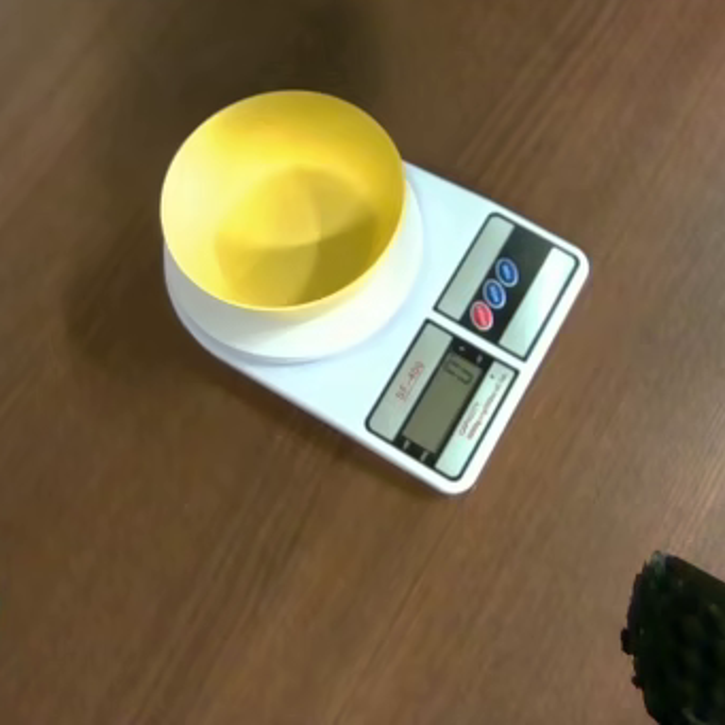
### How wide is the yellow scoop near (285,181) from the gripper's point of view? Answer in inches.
4.7 in.

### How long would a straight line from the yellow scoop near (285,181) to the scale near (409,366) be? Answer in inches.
4.8 in.

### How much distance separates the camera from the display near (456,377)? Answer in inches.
14.2 in.

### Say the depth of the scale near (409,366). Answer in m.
0.361 m.

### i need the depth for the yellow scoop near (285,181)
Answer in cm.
38.0 cm.

